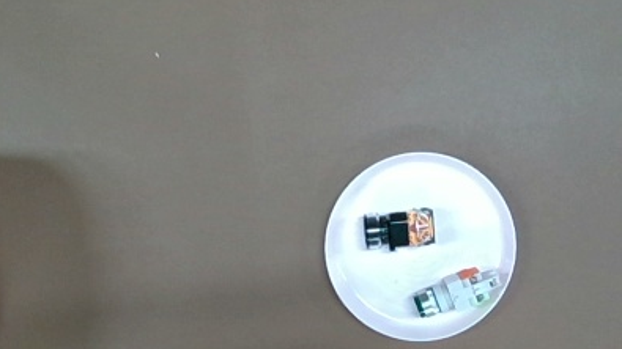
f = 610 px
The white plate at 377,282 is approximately 18.5 centimetres in width.
